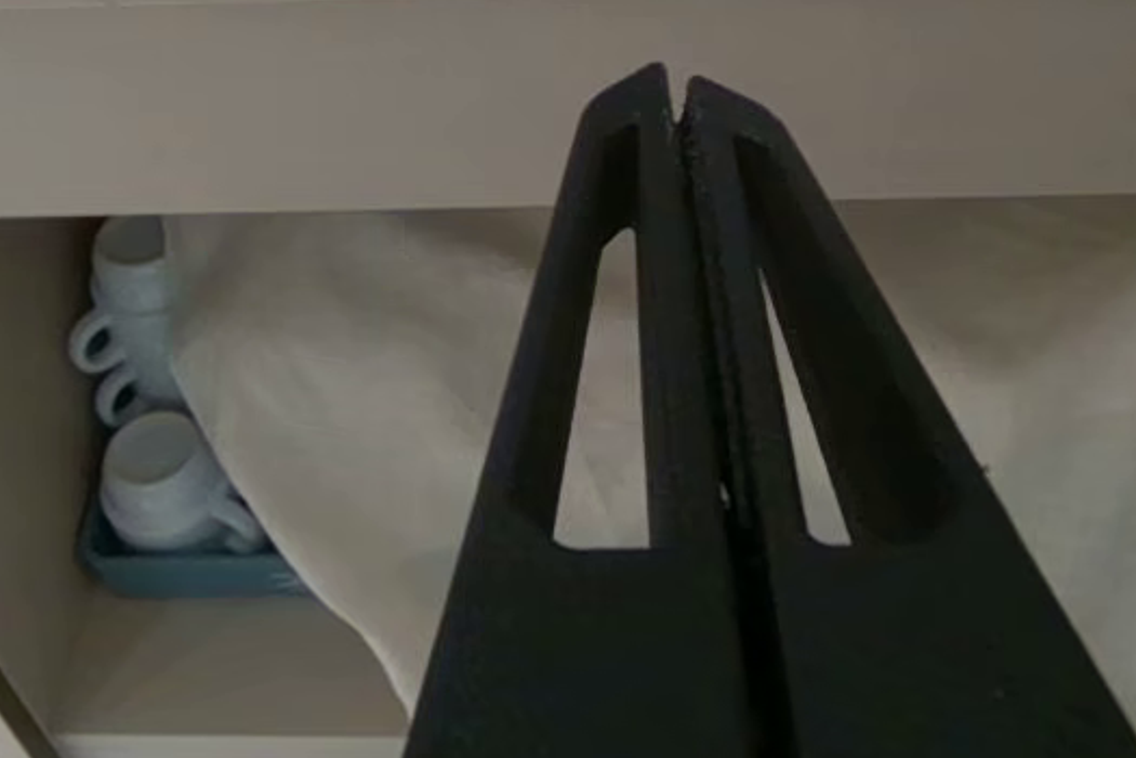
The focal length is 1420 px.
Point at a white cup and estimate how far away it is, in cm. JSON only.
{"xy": [174, 507], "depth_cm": 76.0}
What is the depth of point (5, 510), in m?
0.693
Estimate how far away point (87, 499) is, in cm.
79.2
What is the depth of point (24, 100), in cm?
42.6
